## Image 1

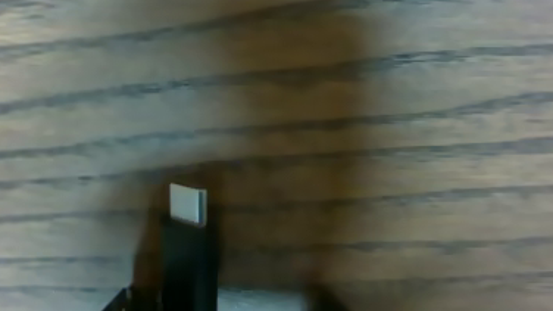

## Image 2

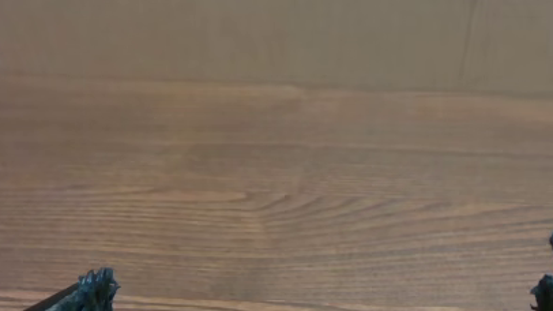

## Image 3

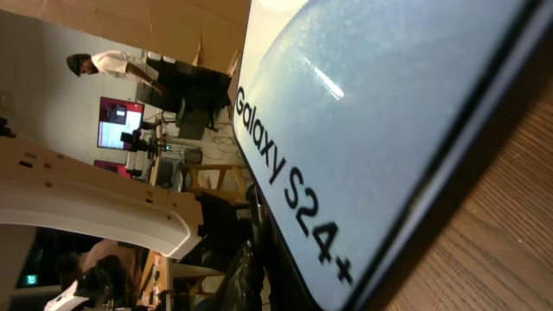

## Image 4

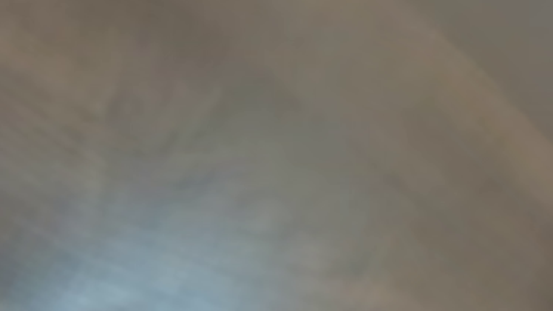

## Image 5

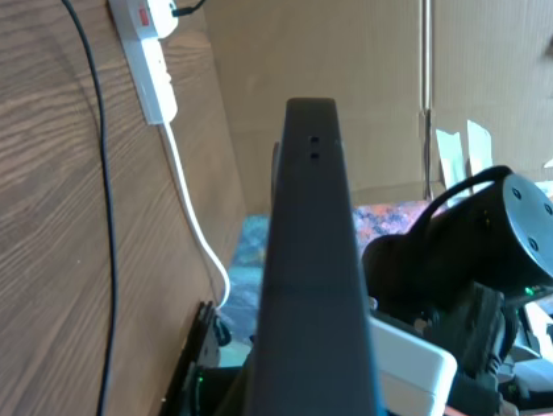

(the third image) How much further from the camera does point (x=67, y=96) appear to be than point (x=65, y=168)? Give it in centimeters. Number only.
279.0

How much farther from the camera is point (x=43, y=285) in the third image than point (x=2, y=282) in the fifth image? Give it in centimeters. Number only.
284.7

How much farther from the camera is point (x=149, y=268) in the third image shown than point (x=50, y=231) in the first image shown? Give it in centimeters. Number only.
159.2

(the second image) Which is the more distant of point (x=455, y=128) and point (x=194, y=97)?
point (x=194, y=97)

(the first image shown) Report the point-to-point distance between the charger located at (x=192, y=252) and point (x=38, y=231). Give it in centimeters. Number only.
3.2

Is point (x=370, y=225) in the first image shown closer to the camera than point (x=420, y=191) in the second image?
yes

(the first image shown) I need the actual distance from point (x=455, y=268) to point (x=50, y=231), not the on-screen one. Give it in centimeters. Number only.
8.0

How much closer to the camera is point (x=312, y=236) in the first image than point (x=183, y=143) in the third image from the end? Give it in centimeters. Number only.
248.4

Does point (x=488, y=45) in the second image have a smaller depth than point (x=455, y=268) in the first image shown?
no

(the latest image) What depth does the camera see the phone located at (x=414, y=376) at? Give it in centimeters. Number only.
12.3

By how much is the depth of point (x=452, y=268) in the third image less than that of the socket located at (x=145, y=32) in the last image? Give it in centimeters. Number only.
25.8

